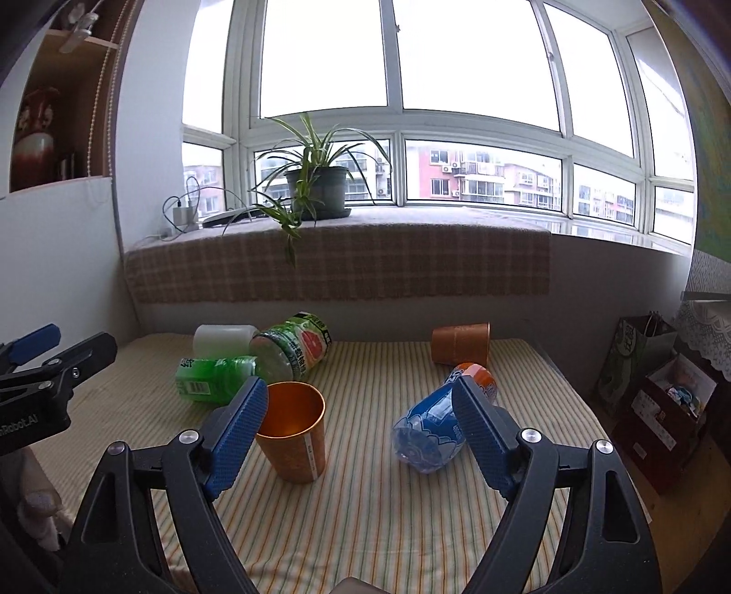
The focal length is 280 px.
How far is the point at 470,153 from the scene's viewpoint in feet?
3.456

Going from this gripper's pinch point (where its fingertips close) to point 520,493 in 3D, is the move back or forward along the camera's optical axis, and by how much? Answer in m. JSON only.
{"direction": "back", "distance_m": 0.081}

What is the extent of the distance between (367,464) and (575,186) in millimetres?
1547

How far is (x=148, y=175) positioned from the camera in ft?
1.738

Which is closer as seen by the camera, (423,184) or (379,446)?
(379,446)

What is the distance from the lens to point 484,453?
7.7 cm

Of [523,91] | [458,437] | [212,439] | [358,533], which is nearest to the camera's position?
[212,439]

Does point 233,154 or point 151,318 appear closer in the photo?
point 151,318

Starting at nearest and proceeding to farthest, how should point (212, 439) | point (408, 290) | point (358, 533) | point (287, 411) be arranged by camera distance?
point (212, 439)
point (358, 533)
point (287, 411)
point (408, 290)

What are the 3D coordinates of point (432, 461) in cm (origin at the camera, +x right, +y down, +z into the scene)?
(6.3, 13.6, 21.1)

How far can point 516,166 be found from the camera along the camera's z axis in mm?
1052

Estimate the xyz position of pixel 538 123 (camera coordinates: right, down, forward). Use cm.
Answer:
(87.5, -88.8, 95.7)

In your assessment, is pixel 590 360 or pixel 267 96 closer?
pixel 590 360

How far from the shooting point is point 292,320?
0.378 m

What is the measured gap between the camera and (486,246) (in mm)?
448

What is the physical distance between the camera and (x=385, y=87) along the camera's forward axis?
0.946 m

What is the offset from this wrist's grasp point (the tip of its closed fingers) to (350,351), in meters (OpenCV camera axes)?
(-0.017, 0.039, 0.322)

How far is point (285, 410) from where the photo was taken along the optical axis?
25.1 cm

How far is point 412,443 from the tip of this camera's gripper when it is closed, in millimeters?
133

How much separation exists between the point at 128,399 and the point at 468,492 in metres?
0.469

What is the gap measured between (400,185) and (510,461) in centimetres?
118.2

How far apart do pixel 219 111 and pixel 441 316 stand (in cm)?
121.3

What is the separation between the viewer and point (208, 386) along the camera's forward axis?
0.297 meters

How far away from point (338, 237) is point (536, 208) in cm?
116.3

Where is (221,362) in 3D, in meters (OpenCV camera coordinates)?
(-0.171, 0.072, 0.313)

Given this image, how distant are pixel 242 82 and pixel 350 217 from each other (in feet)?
3.411

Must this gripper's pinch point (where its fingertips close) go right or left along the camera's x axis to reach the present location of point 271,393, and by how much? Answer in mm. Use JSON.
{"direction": "left", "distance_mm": 83}
